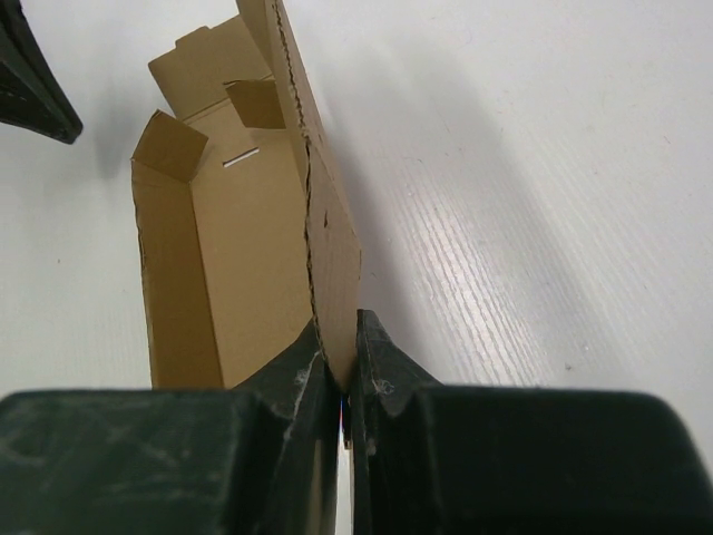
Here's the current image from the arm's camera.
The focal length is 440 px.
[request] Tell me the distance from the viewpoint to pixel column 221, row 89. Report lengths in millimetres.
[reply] 342 millimetres
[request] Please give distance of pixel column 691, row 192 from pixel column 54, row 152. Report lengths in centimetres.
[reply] 48.3 centimetres
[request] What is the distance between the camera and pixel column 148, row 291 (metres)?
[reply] 0.254 metres
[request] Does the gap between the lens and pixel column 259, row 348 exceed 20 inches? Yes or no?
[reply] no
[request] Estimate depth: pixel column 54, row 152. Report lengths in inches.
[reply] 15.4 inches
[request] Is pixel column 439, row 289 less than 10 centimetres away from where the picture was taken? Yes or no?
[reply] no
